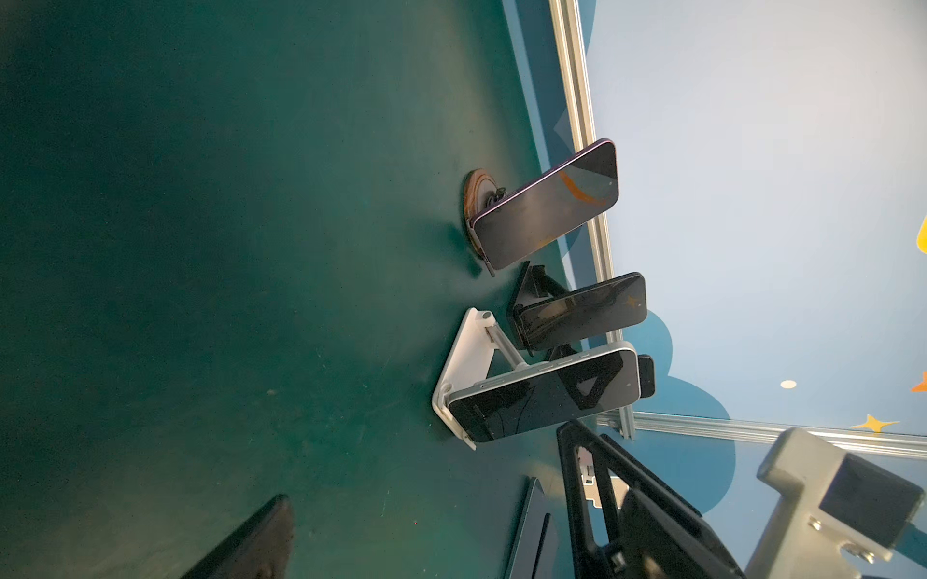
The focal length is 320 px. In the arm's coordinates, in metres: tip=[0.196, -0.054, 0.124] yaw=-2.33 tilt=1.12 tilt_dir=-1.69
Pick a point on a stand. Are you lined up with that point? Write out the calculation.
Stand: at (461, 365)
Where the gripper would land if it went straight down: (256, 436)
Error right in the picture ≈ 0.165 m
Error up in the picture ≈ 0.020 m
Picture right, in the arm's axes = (cos(yaw), sin(yaw)) = (cos(-2.33), sin(-2.33)) = (-0.688, -0.725)
Picture up, in the arm's axes = (-sin(yaw), cos(yaw)) = (0.725, -0.688)
Move = error right × picture right + error up × picture up = 0.165 × (-0.688, -0.725) + 0.020 × (0.725, -0.688) = (-0.099, -0.133) m
New position = tip + move = (0.196, -0.054) + (-0.099, -0.133) = (0.097, -0.187) m
Distance to move = √((-0.099)² + (-0.133)²) = 0.166 m
Lined up (within 0.02 m)? 0.166 ≥ 0.02, so no
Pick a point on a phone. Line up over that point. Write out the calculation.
Phone: at (542, 396)
Where the gripper would land if it went straight down: (256, 436)
Error right in the picture ≈ 0.168 m
Error up in the picture ≈ 0.001 m
Picture right, in the arm's axes = (cos(yaw), sin(yaw)) = (cos(-2.33), sin(-2.33)) = (-0.688, -0.725)
Picture up, in the arm's axes = (-sin(yaw), cos(yaw)) = (0.725, -0.688)
Move = error right × picture right + error up × picture up = 0.168 × (-0.688, -0.725) + 0.001 × (0.725, -0.688) = (-0.115, -0.122) m
New position = tip + move = (0.196, -0.054) + (-0.115, -0.122) = (0.081, -0.176) m
Distance to move = √((-0.115)² + (-0.122)²) = 0.168 m
Lined up to begin with (within 0.02 m)? 0.168 ≥ 0.02, so no
